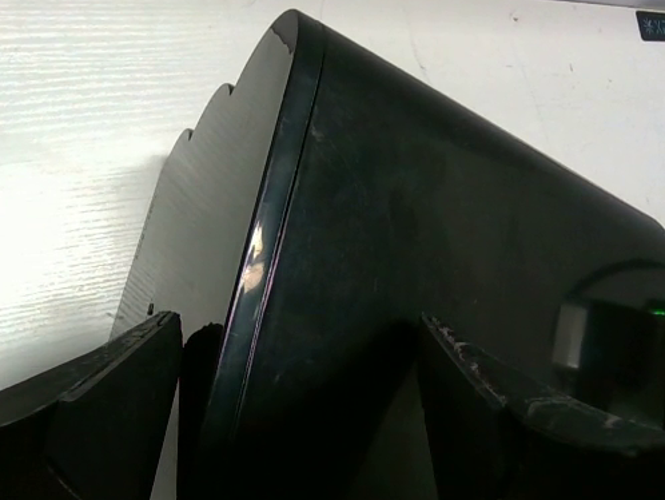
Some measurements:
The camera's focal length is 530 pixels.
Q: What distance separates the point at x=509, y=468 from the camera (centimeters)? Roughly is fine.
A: 8 centimeters.
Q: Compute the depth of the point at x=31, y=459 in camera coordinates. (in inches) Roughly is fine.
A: 3 inches.
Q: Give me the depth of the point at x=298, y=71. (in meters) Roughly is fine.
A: 0.14 meters.
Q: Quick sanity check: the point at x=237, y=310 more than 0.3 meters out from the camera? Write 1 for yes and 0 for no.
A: 0
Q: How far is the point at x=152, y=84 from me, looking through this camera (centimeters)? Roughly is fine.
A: 31 centimeters.
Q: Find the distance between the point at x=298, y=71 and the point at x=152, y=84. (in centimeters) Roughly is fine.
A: 20 centimeters.
